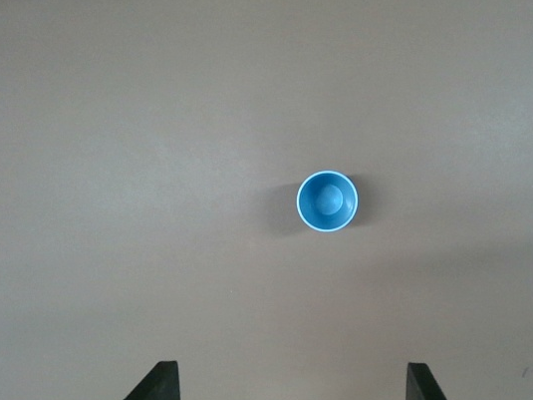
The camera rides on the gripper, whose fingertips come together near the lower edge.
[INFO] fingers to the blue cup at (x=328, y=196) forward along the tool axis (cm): 42.1
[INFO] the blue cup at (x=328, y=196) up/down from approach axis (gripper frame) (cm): up: 9.1
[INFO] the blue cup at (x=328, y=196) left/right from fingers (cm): right: 2.6
